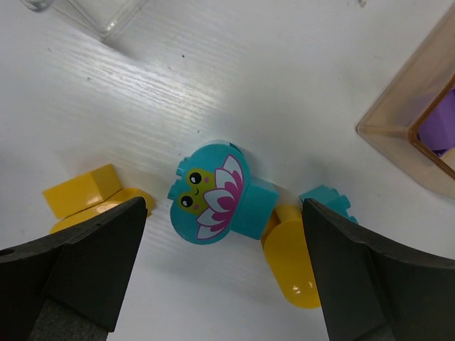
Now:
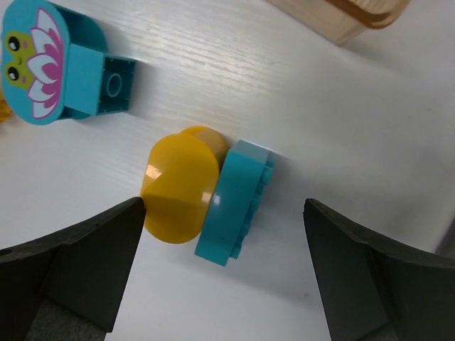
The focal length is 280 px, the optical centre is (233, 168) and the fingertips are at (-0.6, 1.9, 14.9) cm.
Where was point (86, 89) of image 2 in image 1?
[256, 219]
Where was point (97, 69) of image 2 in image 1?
[270, 206]
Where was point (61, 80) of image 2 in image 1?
[234, 211]
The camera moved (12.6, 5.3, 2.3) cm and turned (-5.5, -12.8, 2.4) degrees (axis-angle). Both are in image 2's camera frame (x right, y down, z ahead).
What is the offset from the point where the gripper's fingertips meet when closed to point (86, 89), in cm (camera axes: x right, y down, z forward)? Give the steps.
Match in image 1: (256, 219)
Lens distortion: small
Corrected for the turn = (256, 219) rotated by (5.5, 12.8, -2.4) degrees = (322, 191)
Disparity in x = 322 - 86 = 236 px
Pixels from centre = 322 - 233 = 89 px
Depth = (focal length * move right - pixels from centre * move ahead) / disparity = (280 * 12.6 - 89 * 2.3) / 236 = (3528 - 204.7) / 236 = 3323.3 / 236 = 14.1 cm
Right of the camera = (x - centre x) * depth / focal length = (86 - 233) * 14.1 / 280 = -7.4 cm
Down from the camera = (y - centre y) * depth / focal length = (89 - 168) * 14.1 / 280 = -4.0 cm
Offset = (right, down, depth) - fingertips = (-7.4, -4.0, 14.1) - (-0.6, 1.9, 14.9) = (-6.8, -5.9, -0.8) cm
Would closing now pinch that exact spot? no
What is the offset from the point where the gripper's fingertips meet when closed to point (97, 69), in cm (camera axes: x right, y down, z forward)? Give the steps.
Match in image 1: (270, 206)
Lens distortion: small
Corrected for the turn = (270, 206) rotated by (5.5, 12.8, -2.4) degrees = (337, 177)
Disparity in x = 337 - 97 = 240 px
Pixels from centre = 337 - 233 = 104 px
Depth = (focal length * move right - pixels from centre * move ahead) / disparity = (280 * 12.6 - 104 * 2.3) / 240 = (3528 - 239.2) / 240 = 3288.8 / 240 = 13.7 cm
Right of the camera ~ -6.8 cm
Down from the camera ~ -4.9 cm
Offset = (right, down, depth) - fingertips = (-6.8, -4.9, 13.7) - (-0.6, 1.9, 14.9) = (-6.2, -6.8, -1.2) cm
Would closing now pinch that exact spot? no
